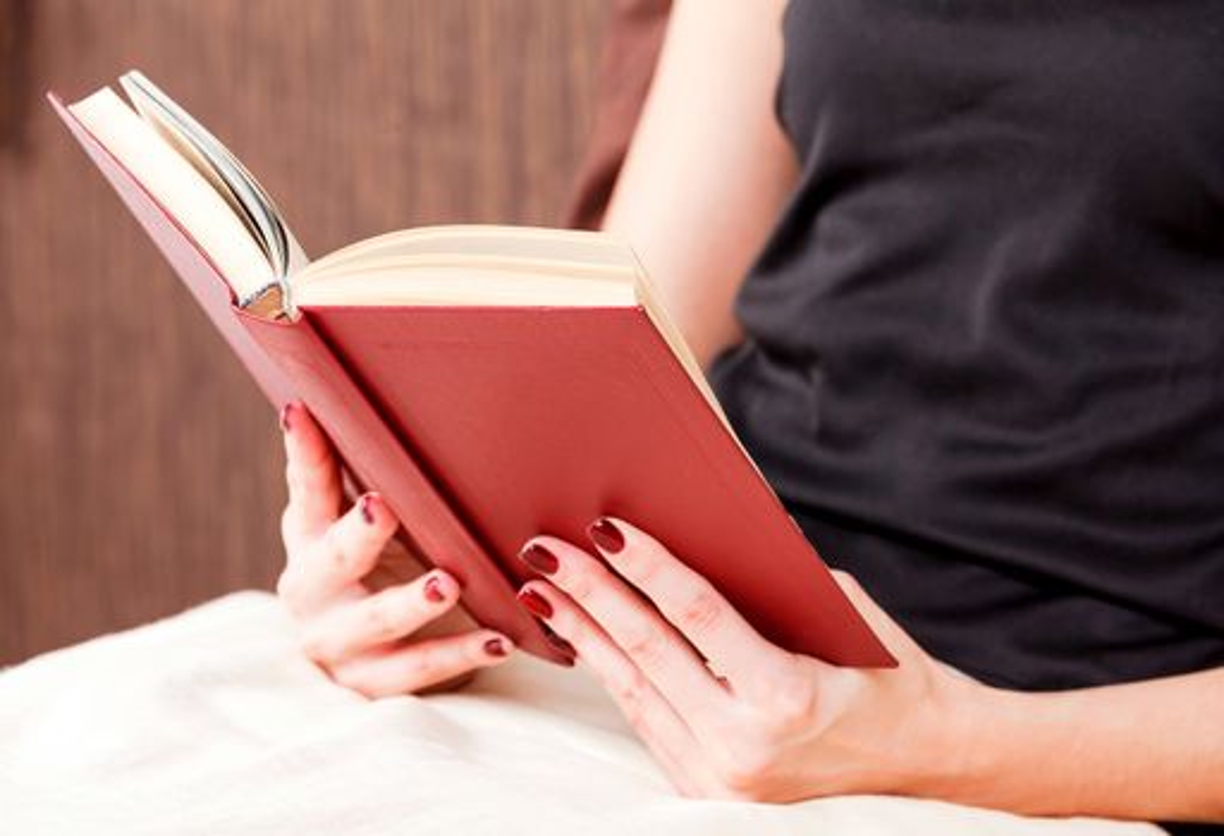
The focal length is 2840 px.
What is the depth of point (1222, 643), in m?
0.97
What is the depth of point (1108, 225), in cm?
97.1
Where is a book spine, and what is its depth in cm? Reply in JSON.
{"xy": [393, 474], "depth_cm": 87.1}
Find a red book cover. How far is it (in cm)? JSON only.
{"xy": [527, 443], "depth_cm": 82.1}
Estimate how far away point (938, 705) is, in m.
0.89
